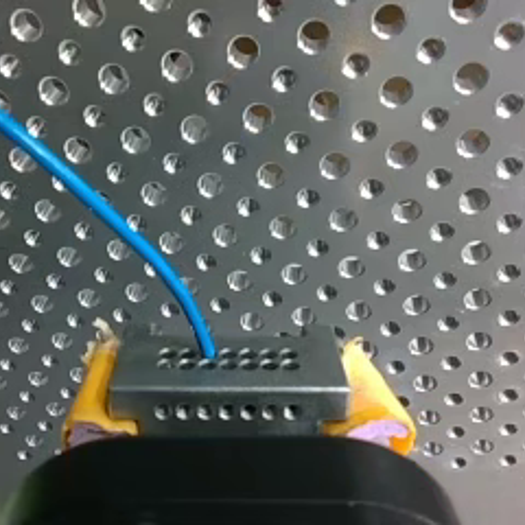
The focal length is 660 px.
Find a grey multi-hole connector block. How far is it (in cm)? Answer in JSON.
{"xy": [267, 390], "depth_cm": 11.2}
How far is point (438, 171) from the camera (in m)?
0.205
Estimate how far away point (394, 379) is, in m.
0.259
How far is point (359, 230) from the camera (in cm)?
21.9
